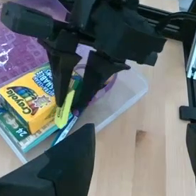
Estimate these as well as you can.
Q: How far away does the yellow crayon box at (x=27, y=103) sit from the point where this was shot?
a. 49.0 centimeters
b. 29.8 centimeters
A: b
Q: What distance separates the surface at (x=195, y=46) from the camera?
a. 75.1 centimeters
b. 130.7 centimeters
c. 227.4 centimeters
d. 43.2 centimeters
A: d
Q: For the surface at (x=175, y=45) and the surface at (x=42, y=20), whose distance to the camera is larger?
a. the surface at (x=42, y=20)
b. the surface at (x=175, y=45)
A: b
Q: How far away from the viewer does the surface at (x=101, y=105) sit?
a. 74.7 centimeters
b. 156.3 centimeters
c. 327.1 centimeters
d. 35.7 centimeters
A: d
Q: For the surface at (x=134, y=108) and the surface at (x=58, y=123), how much farther from the camera is the first?
a. 3.4 centimeters
b. 6.8 centimeters
c. 1.7 centimeters
d. 0.9 centimeters
A: b
Q: What's the depth of the surface at (x=24, y=66) in this frame?
a. 15.6 centimeters
b. 59.9 centimeters
c. 24.4 centimeters
d. 38.2 centimeters
A: d
